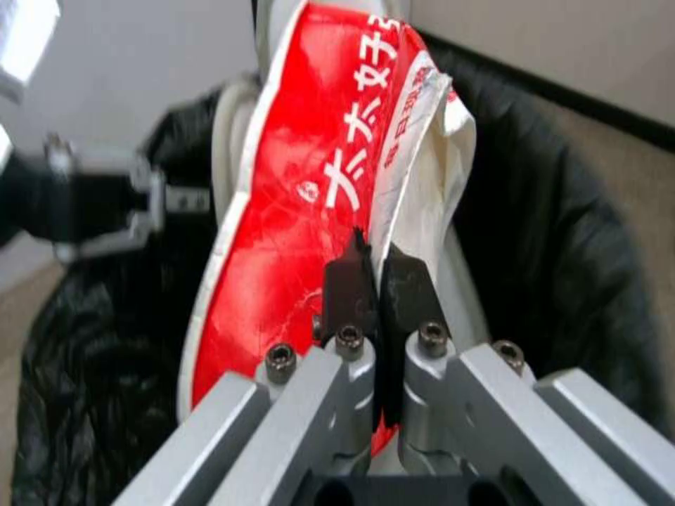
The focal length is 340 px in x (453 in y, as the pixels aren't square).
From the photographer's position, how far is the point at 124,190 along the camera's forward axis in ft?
0.596

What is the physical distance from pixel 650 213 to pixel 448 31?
0.799m

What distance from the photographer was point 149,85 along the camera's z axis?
29.19 inches

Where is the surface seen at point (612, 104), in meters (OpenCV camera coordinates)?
(0.835, -0.345, 1.027)

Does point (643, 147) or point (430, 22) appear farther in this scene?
point (430, 22)

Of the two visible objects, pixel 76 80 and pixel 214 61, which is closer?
pixel 76 80

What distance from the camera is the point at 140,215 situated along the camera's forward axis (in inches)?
7.28

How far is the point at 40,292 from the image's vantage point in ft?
2.470

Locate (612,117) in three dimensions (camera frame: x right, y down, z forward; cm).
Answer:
(84.5, -31.8, 103.9)

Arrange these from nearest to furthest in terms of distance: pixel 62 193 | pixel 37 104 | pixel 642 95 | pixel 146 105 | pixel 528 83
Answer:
1. pixel 62 193
2. pixel 37 104
3. pixel 146 105
4. pixel 642 95
5. pixel 528 83

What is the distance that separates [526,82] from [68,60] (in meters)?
1.282

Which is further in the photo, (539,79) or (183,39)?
(539,79)

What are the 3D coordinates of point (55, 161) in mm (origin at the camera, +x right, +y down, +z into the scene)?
(-137, -34, 165)

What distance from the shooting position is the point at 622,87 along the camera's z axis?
3.256ft

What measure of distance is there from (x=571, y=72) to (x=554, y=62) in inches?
2.20

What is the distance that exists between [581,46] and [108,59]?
125.1 centimetres

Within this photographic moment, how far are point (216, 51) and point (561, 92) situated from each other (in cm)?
106.7

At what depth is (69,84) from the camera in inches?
25.13

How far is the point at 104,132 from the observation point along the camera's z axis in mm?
712

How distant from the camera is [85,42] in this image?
631 millimetres

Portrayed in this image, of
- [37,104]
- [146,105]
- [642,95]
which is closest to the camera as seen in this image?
[37,104]

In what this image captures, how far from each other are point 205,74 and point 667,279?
3.596ft

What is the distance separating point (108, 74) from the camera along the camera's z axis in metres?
0.678
